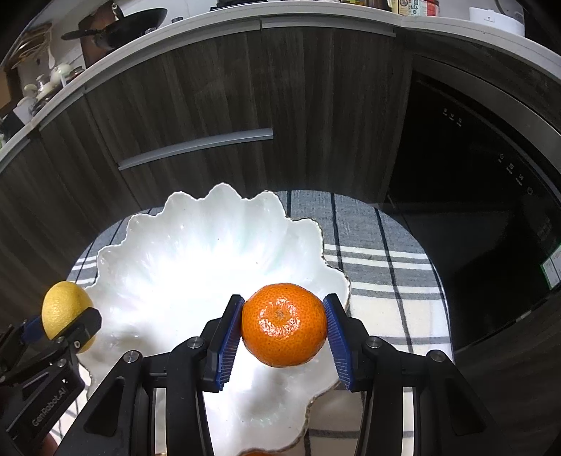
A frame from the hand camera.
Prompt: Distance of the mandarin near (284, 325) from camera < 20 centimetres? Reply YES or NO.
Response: YES

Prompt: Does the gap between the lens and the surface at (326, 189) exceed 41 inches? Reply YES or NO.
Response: NO

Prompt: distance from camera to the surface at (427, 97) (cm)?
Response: 39.8

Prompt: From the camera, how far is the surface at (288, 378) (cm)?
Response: 16.0

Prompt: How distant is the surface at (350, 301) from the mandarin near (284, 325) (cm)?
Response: 15.6

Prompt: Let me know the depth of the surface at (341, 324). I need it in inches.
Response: 3.2

